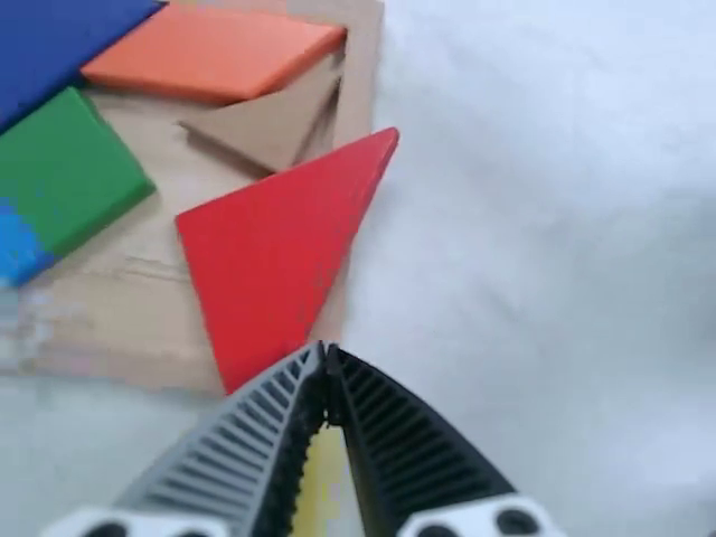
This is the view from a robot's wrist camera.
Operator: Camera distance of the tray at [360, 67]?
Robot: about 15.9 cm
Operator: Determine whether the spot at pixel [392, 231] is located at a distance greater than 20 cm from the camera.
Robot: no
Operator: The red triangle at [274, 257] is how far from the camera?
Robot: about 14.5 cm
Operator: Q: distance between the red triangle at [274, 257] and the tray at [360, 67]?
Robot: about 6.7 cm
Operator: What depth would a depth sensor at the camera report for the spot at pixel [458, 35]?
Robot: about 16.2 cm
